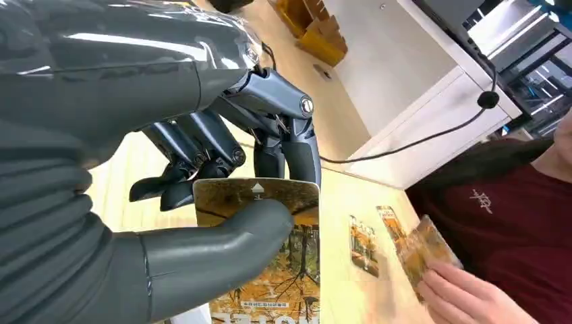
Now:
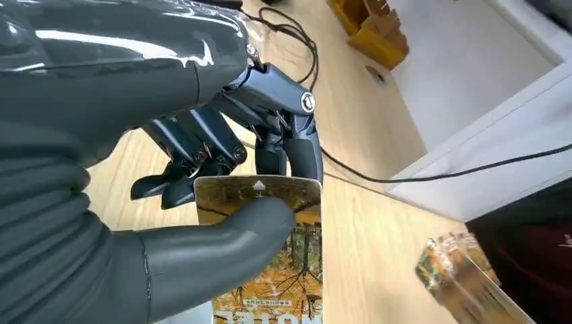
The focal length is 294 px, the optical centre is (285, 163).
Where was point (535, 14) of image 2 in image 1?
[438, 29]
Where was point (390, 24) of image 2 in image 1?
[331, 28]
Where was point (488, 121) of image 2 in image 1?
[414, 108]
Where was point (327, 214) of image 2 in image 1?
hidden
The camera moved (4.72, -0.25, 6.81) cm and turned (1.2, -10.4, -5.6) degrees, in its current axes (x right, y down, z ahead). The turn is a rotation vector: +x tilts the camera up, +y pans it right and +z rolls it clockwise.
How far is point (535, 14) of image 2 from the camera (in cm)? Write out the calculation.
Match in image 1: (438, 29)
Lens distortion: small
Corrected for the turn = (438, 29) rotated by (-1.2, 10.4, 5.6) degrees = (526, 40)
Parallax in y = 40 − 14 = 26 px
Pixels from centre = 40 − 163 = -123 px
Depth = (focal length × move down − pixels from centre × move ahead) ÷ parallax = (294 × (-0.25) − (-123) × 6.81) ÷ 26 = (-73.5 − (-837.63)) ÷ 26 = 764.13 ÷ 26 = 29.4 cm
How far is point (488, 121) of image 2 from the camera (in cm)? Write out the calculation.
Match in image 1: (414, 108)
Lens distortion: small
Corrected for the turn = (414, 108) rotated by (-1.2, 10.4, 5.6) degrees = (489, 126)
Parallax in y = 126 − 121 = 5 px, too small to triangulate
Depth ≈ 31.7 cm
